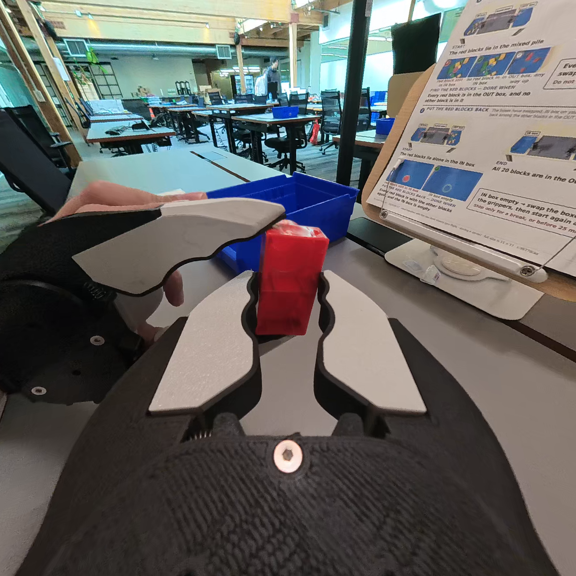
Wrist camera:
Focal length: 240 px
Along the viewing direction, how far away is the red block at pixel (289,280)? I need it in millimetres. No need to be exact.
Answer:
128 millimetres.
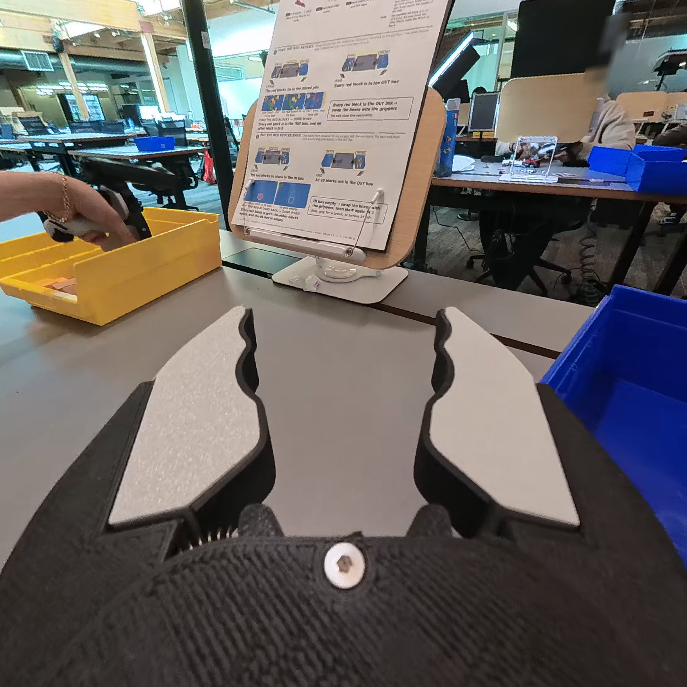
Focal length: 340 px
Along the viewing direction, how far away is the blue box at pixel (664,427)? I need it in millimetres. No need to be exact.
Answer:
329 millimetres.
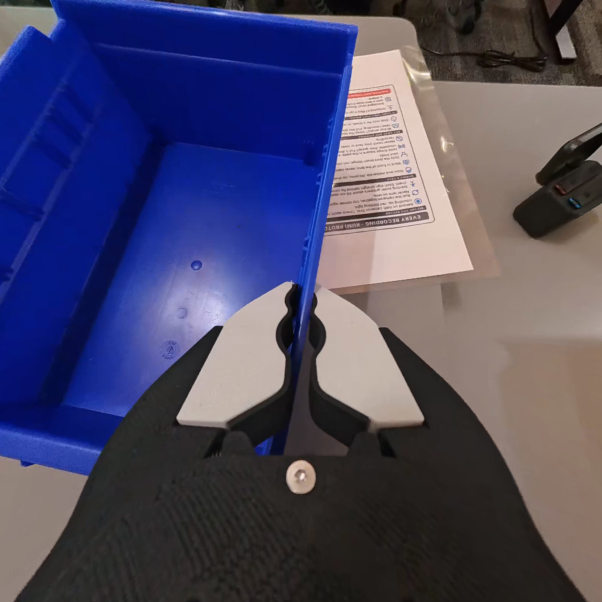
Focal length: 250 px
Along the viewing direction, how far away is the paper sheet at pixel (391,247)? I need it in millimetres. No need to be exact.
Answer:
232 millimetres.
